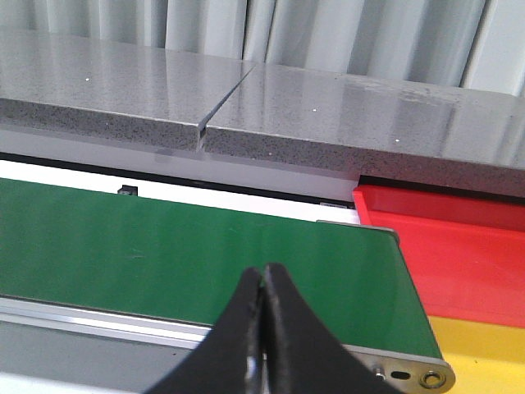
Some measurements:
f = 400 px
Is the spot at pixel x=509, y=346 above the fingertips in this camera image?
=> No.
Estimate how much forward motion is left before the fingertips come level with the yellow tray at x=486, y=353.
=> 0.177 metres along the approach axis.
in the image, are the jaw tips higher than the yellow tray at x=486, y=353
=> Yes.
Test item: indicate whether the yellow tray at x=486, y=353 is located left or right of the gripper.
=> For the yellow tray at x=486, y=353, it's right.
